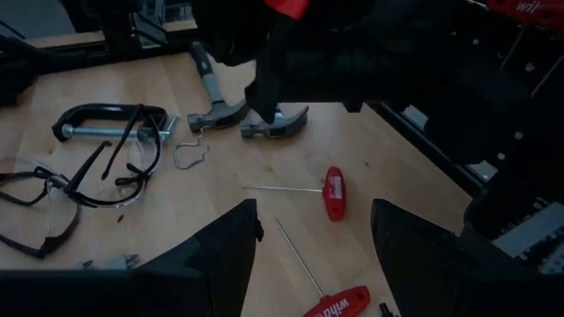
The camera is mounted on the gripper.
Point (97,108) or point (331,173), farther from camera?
point (97,108)

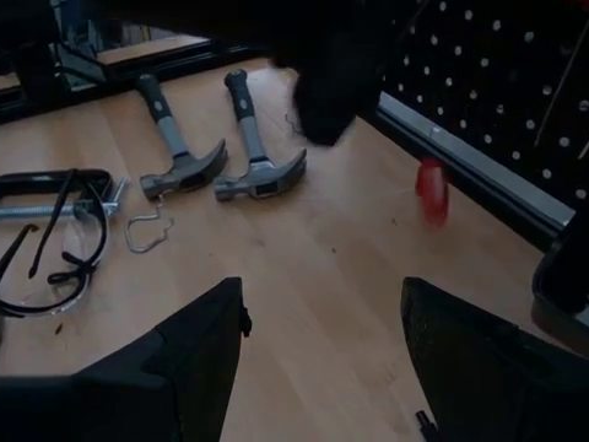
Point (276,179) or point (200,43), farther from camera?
point (200,43)

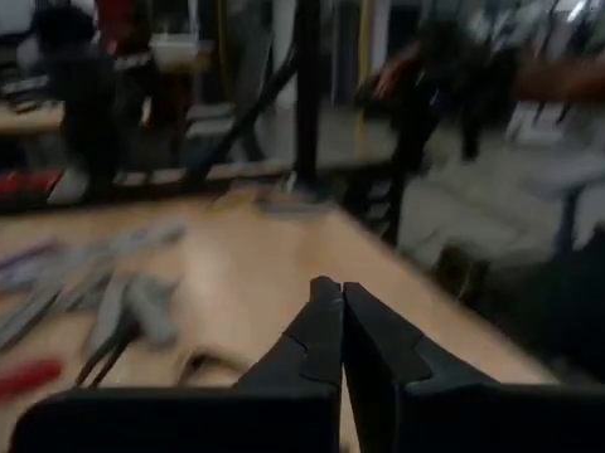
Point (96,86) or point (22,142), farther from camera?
point (22,142)

